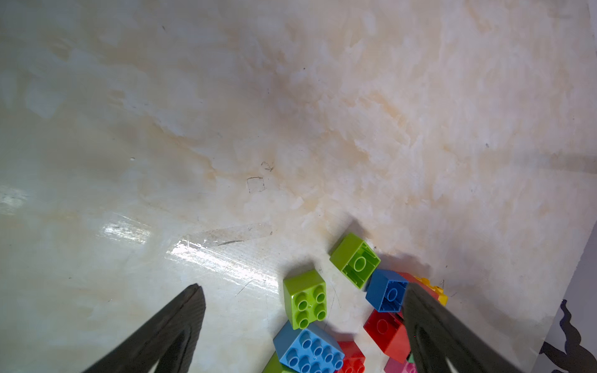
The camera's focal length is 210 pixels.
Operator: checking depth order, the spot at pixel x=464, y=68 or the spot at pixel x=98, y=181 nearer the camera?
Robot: spot at pixel x=98, y=181
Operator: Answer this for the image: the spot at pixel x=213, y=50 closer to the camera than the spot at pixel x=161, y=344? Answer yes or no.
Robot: no
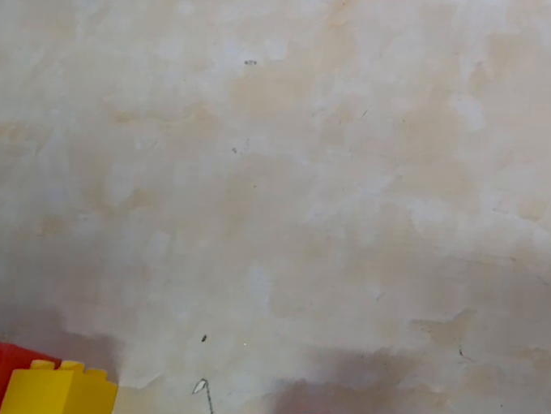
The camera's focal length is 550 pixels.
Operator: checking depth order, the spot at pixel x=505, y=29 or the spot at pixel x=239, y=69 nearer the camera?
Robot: spot at pixel x=505, y=29
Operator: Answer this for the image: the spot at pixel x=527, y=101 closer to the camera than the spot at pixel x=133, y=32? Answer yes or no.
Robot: yes
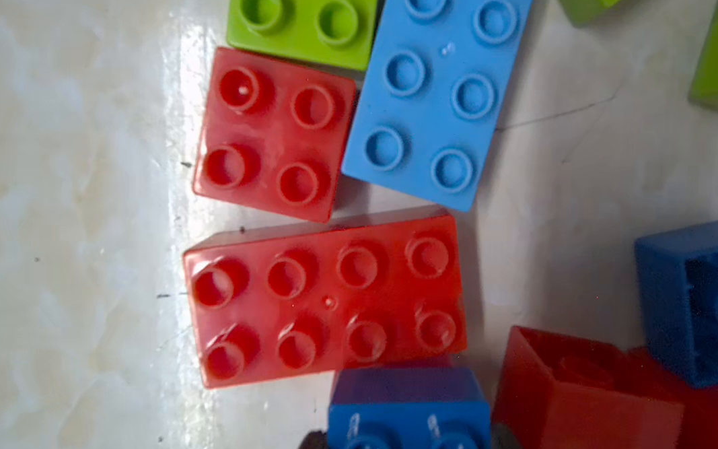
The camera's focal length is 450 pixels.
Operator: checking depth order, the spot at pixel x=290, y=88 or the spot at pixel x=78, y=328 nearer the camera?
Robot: spot at pixel x=290, y=88
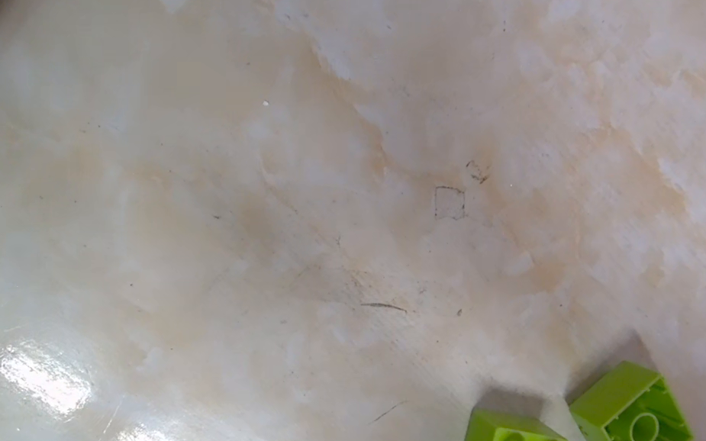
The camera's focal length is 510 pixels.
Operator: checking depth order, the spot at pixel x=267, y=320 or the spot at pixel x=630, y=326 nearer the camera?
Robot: spot at pixel x=267, y=320
